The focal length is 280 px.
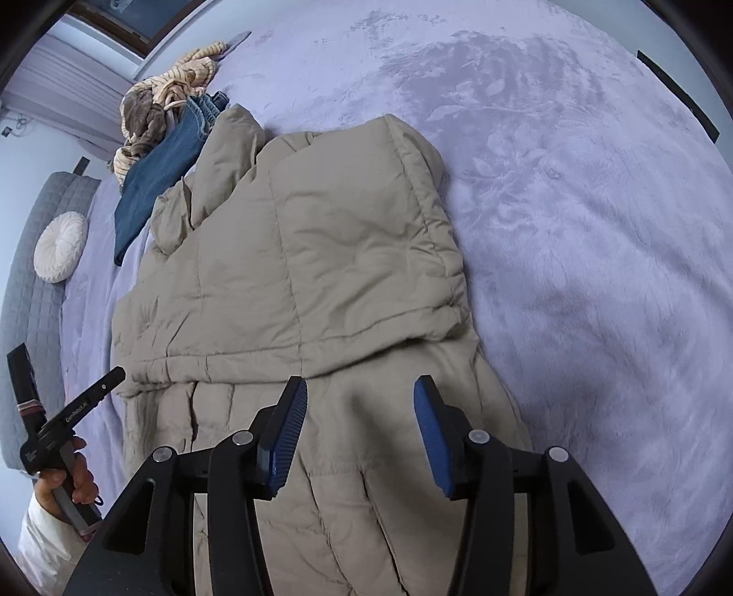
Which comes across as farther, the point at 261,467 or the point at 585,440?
the point at 585,440

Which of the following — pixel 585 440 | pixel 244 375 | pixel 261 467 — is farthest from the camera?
pixel 244 375

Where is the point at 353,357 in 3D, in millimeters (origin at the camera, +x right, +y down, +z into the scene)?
(-3, 26, 164)

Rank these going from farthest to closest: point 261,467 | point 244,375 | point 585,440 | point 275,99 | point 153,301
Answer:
point 275,99, point 153,301, point 244,375, point 585,440, point 261,467

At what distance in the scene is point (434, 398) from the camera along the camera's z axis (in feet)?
0.326

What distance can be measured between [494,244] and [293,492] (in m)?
0.214

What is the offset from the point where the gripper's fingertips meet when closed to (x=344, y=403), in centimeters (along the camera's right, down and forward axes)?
(-1.0, 1.8, 3.4)

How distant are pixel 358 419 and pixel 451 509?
0.252 ft

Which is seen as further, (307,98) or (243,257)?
(307,98)

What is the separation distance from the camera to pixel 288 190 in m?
0.190

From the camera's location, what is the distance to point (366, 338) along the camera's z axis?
0.544 feet

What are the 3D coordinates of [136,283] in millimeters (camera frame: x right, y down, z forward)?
(-377, -50, 368)

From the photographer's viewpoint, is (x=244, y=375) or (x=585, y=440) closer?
(x=585, y=440)

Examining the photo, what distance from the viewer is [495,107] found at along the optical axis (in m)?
0.186

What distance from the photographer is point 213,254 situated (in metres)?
0.227

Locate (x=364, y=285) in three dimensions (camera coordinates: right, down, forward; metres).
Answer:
(0.003, -0.017, 0.172)

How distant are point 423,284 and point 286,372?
10.5 centimetres

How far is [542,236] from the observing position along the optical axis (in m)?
0.154

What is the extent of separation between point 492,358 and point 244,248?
0.637 feet

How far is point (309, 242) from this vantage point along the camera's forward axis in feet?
0.590

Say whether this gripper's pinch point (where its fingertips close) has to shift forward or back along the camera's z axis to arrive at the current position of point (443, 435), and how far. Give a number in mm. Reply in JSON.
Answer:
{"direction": "back", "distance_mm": 50}

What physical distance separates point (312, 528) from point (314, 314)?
0.145 meters

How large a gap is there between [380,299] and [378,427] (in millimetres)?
75

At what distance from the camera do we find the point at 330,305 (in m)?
0.174

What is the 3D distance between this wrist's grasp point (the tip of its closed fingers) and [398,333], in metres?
0.043

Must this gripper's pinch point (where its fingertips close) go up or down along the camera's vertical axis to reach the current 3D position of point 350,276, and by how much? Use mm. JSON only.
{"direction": "up", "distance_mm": 59}

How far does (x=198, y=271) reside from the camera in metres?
0.238
